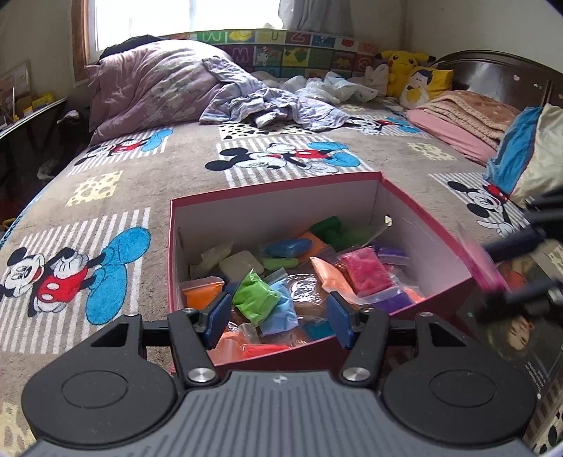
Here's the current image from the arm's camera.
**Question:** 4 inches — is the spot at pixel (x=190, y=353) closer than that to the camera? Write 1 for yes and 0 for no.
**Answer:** 1

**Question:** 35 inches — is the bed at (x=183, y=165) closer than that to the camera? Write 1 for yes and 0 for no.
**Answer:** 1

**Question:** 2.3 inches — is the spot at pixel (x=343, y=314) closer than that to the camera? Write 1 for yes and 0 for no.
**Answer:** 0

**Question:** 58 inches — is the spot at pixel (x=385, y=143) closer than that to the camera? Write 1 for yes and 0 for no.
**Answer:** 1

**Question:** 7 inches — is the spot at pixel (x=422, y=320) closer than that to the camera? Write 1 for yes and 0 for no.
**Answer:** 1

